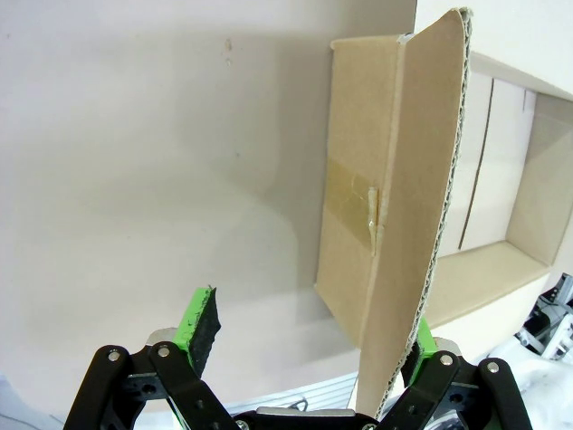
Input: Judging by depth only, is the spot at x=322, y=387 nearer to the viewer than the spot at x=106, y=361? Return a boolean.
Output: False
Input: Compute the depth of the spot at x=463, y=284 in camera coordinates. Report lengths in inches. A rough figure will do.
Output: ~12in
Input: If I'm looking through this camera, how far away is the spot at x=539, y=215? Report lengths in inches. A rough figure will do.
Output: ~13in
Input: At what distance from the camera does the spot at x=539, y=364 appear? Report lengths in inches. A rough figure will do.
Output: ~19in
